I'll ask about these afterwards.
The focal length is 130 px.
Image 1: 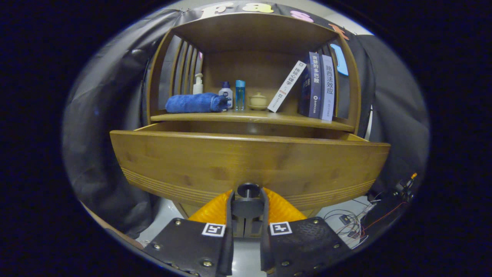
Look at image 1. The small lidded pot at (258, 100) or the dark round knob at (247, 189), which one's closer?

the dark round knob

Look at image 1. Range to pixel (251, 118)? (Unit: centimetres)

approximately 24.6 cm

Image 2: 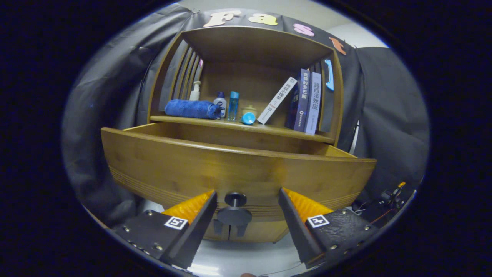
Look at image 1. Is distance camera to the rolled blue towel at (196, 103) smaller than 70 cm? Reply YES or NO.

YES

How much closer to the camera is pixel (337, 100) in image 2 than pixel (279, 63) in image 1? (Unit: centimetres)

19.3 cm

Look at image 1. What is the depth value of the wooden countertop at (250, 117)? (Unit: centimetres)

approximately 24.7 cm

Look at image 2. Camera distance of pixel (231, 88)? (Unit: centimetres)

approximately 57.6 cm

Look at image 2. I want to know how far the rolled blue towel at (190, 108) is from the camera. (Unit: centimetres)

approximately 31.9 cm

